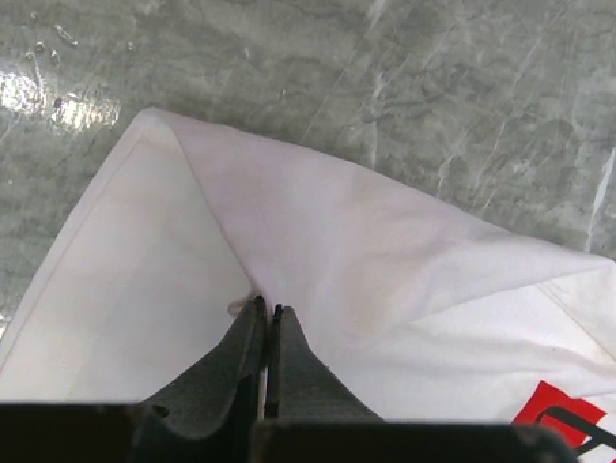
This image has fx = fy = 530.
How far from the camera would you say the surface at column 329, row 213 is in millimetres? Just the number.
214
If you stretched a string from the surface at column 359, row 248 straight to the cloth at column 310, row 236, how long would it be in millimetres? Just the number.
21
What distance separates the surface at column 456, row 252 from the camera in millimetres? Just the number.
229
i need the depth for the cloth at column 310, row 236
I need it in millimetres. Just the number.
214
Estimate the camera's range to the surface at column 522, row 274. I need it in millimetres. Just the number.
240
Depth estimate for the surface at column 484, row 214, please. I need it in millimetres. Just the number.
247
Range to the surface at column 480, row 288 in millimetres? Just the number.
237
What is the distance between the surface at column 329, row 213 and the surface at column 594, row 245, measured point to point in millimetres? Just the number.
148
